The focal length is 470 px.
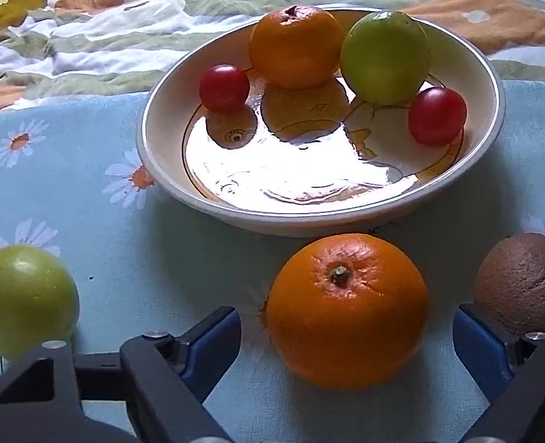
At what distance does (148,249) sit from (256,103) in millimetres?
116

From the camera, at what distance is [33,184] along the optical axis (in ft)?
0.953

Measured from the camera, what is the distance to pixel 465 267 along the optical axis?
0.631ft

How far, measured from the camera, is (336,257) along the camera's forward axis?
0.481ft

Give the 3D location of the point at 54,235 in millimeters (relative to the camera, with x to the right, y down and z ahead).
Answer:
(-129, 9, 254)

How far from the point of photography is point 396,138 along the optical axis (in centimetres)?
24.5

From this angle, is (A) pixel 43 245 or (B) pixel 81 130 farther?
(B) pixel 81 130

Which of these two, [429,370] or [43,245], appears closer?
[429,370]

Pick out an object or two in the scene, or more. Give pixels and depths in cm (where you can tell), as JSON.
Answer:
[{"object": "green apple", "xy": [25, 300], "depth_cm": 17.6}, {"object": "kiwi", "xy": [539, 288], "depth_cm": 14.3}, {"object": "cream bowl", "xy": [438, 167]}]

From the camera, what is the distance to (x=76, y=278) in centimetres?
22.9

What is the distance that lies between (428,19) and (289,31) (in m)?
0.557

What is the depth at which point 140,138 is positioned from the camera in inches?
9.34

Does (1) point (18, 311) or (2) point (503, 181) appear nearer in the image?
(1) point (18, 311)

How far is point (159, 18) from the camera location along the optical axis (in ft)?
2.879

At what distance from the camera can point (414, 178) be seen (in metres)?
0.223

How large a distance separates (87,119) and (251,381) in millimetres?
244

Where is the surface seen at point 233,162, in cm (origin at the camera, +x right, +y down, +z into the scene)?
(-2.1, -3.2, 25.4)

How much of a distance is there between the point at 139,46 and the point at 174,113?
0.637 m
